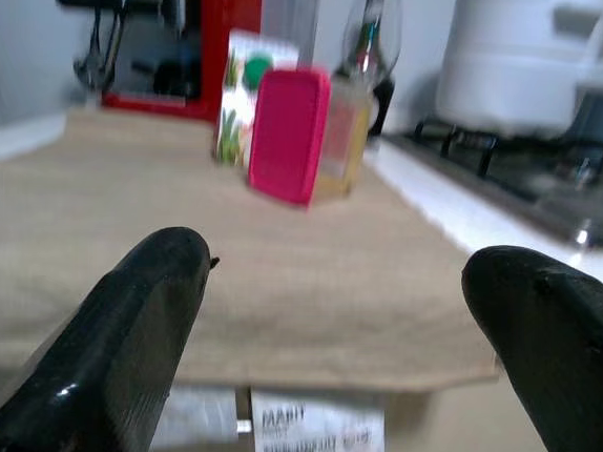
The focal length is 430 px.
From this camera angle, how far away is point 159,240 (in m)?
0.088

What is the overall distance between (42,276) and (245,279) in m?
0.090

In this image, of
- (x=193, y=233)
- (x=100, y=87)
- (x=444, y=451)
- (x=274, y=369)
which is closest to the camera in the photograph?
(x=193, y=233)

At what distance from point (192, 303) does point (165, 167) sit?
25.7 centimetres

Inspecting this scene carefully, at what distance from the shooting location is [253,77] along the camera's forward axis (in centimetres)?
38.9

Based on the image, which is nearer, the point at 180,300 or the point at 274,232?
the point at 180,300

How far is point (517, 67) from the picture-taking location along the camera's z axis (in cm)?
52.2

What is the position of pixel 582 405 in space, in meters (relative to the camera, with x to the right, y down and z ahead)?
(0.045, 0.028, 0.066)

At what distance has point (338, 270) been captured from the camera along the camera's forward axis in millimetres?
213

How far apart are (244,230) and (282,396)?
0.093 meters

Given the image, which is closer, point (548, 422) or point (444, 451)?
point (548, 422)

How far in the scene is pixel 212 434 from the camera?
0.749 ft

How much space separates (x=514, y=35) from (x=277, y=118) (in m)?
0.374

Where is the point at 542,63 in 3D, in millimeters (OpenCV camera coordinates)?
(301, -203, 517)

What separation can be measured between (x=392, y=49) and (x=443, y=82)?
0.095 metres

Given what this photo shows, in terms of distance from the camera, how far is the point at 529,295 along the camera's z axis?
7.9 cm

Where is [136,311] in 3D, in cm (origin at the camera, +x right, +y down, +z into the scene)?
(-2.6, 1.3, 6.5)

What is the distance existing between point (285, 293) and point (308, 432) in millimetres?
96

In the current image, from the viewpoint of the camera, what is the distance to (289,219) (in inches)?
10.41

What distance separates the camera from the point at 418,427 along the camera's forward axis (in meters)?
0.288

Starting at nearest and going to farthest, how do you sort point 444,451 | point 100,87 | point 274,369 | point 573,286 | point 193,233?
point 573,286, point 193,233, point 274,369, point 444,451, point 100,87

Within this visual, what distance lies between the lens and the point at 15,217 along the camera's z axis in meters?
0.219

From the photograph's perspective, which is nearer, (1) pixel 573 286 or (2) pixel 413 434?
(1) pixel 573 286
